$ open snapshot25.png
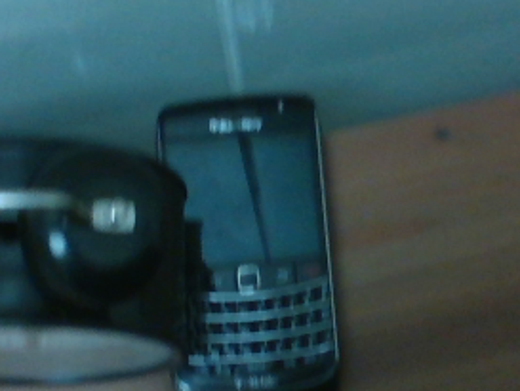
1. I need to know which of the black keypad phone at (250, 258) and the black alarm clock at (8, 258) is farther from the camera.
The black keypad phone sits farther back.
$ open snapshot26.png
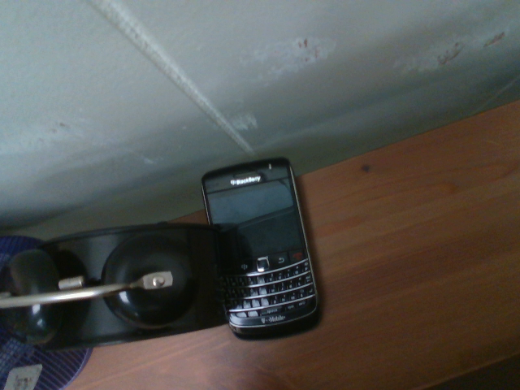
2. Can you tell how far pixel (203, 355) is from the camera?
It's 28.4 centimeters away.
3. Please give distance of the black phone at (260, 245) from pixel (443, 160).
Best guess: 11.1 centimeters.
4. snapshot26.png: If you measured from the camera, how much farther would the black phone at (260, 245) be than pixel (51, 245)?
My estimate is 6.0 centimeters.
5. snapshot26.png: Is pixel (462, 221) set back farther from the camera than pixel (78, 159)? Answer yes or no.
yes
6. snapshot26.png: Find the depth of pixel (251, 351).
Around 28.1 centimeters.
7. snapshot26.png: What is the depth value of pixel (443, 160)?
I'd estimate 27.3 centimeters.
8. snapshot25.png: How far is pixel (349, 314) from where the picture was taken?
Looks like 37.6 centimeters.
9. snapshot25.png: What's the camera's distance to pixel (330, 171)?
I'd estimate 38.5 centimeters.
